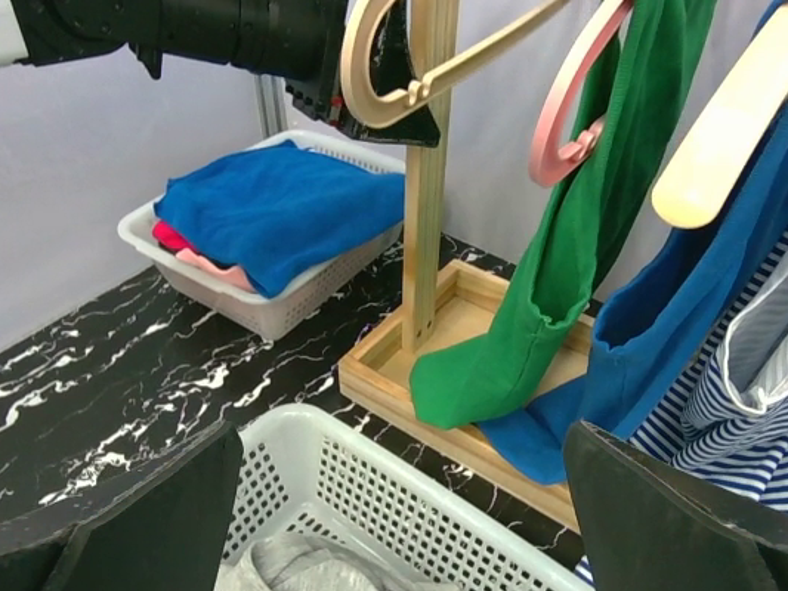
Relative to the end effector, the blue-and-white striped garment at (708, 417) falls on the right.
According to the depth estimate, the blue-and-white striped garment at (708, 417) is 35.8 centimetres from the camera.
